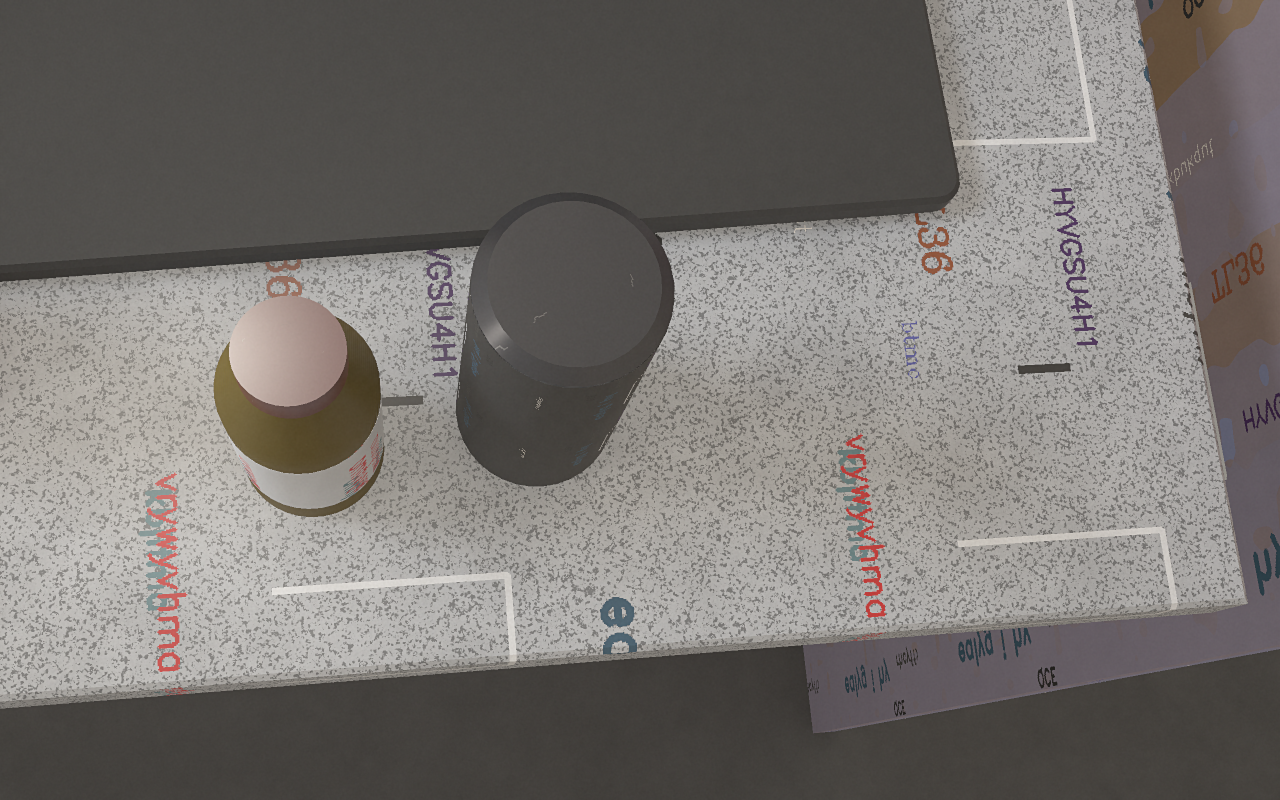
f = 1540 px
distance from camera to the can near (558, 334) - 39 cm
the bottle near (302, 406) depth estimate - 40 cm
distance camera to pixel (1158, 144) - 58 cm
